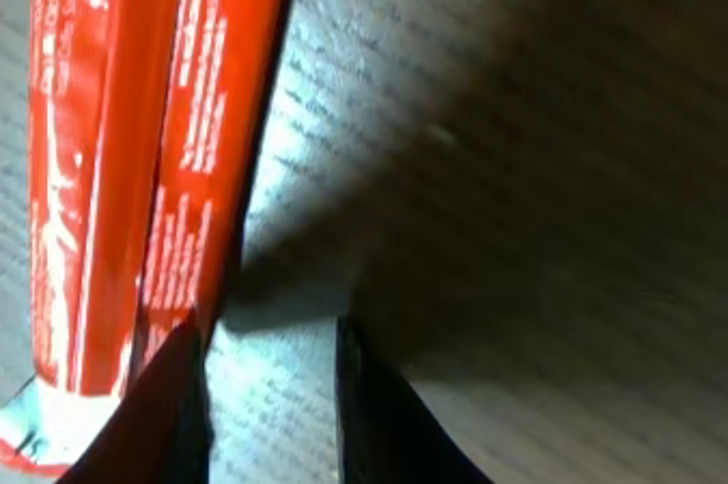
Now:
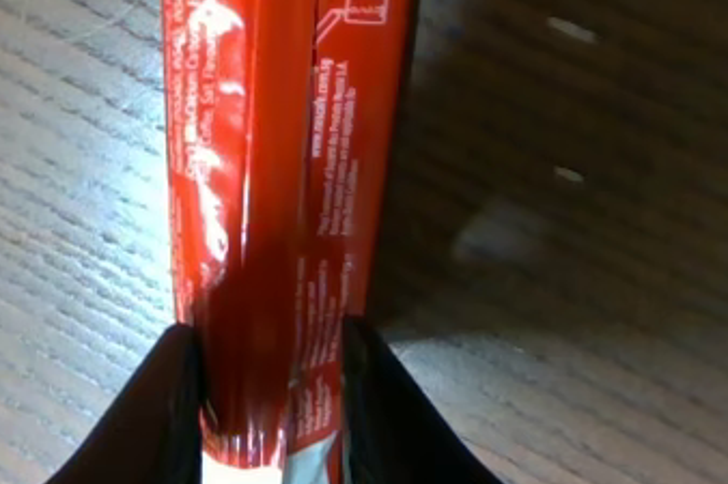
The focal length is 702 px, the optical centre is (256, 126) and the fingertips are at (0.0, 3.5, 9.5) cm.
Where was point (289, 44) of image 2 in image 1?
out of view
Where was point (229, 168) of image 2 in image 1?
[88, 85]
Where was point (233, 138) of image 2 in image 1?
[95, 54]
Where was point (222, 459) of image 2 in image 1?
[64, 387]
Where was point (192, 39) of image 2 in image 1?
out of view
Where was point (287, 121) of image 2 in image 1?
[151, 40]
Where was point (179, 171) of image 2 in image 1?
[35, 84]
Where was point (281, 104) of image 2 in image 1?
[145, 21]
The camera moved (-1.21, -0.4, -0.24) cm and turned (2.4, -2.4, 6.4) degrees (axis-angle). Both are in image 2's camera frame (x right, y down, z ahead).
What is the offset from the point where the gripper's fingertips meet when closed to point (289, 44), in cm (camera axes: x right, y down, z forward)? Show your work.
Same point in image 1: out of view, so can't triangulate
Depth: about 7.5 cm
Right of the camera = (x - centre x) * depth / focal length = (289 - 256) * 7.5 / 702 = 0.4 cm
Down from the camera = (y - centre y) * depth / focal length = (44 - 126) * 7.5 / 702 = -0.9 cm
Offset = (right, down, depth) - fingertips = (0.4, -0.9, 7.5) - (0.0, 3.5, 9.5) = (0.4, -4.4, -2.0) cm
Between the fingers? no
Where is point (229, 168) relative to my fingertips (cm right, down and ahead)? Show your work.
Same point in image 1: (88, 85)
Lens distortion: small
With the camera's turn undone = (88, 85) rotated by (-2.4, 2.4, -6.4) degrees = (117, 132)
Parallax in x = 117 - 229 = -112 px
Pixels from centre = 117 - 256 = -139 px
Depth = (focal length * move right - pixels from centre * move ahead) / parallax = (702 * (-1.21) - (-139) * (-0.24)) / (-112) = (-849.42 - 33.36) / (-112) = -882.78 / (-112) = 7.9 cm
Right of the camera = (x - centre x) * depth / focal length = (229 - 256) * 7.9 / 702 = -0.3 cm
Down from the camera = (y - centre y) * depth / focal length = (168 - 126) * 7.9 / 702 = 0.5 cm
Offset = (right, down, depth) - fingertips = (-0.3, 0.5, 7.9) - (0.0, 3.5, 9.5) = (-0.3, -3.0, -1.6) cm
Between the fingers? no
